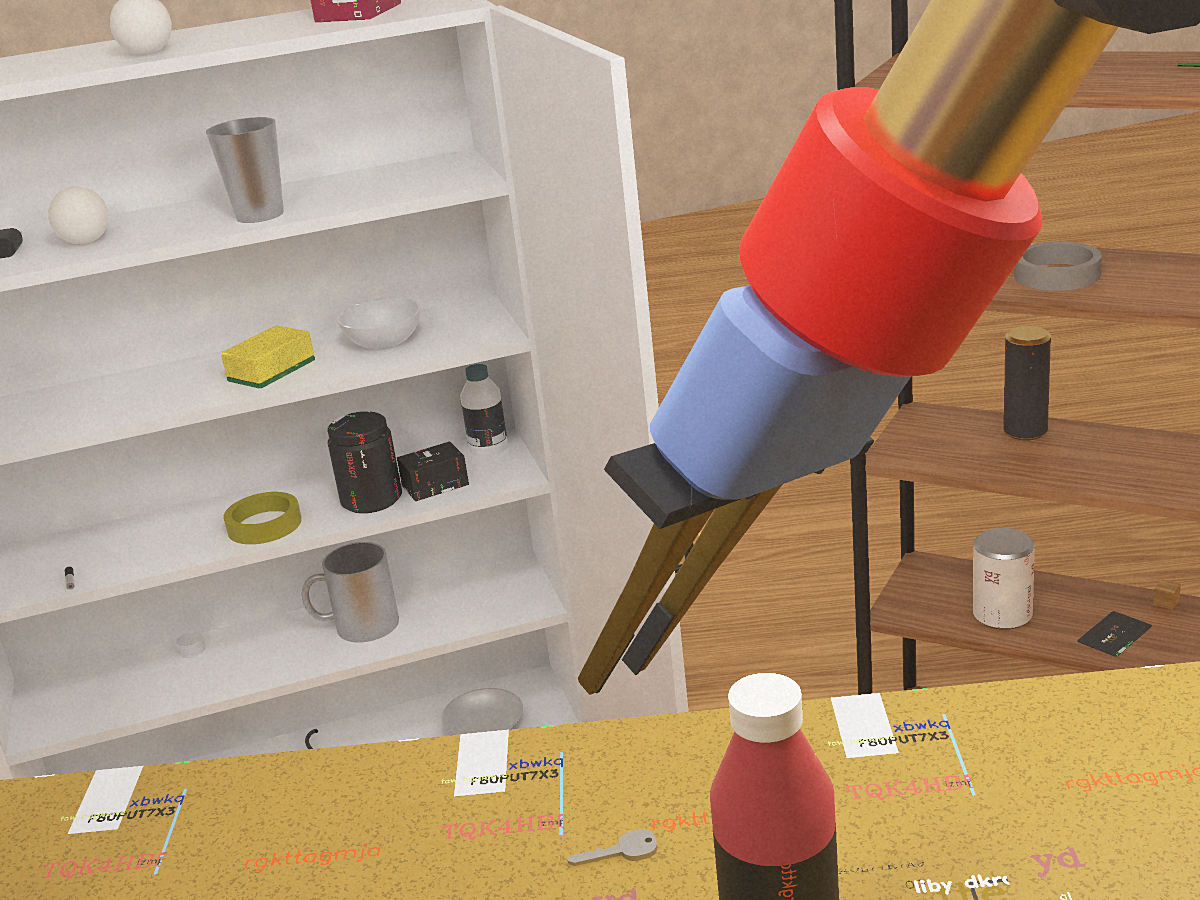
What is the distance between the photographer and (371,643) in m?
2.02

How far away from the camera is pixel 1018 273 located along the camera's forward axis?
65.37 inches

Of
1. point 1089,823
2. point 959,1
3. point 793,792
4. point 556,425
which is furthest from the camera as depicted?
point 556,425

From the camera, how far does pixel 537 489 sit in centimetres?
194.8

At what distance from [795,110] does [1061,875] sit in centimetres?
374.8

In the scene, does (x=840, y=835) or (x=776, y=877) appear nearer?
(x=776, y=877)

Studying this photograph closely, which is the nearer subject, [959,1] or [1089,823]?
[959,1]

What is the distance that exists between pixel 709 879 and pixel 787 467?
40.8 cm

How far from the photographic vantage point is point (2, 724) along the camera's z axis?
1.90m

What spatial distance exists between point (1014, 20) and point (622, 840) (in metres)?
0.55

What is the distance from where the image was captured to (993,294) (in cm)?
37.3

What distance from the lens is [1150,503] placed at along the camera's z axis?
1.65m

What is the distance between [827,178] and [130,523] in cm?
176.5

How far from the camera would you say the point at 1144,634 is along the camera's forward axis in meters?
1.81

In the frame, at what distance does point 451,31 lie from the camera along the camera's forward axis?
6.097ft

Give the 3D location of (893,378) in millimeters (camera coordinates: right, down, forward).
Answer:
(82, -20, 412)

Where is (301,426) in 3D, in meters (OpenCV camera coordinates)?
(-0.409, -0.032, 2.014)
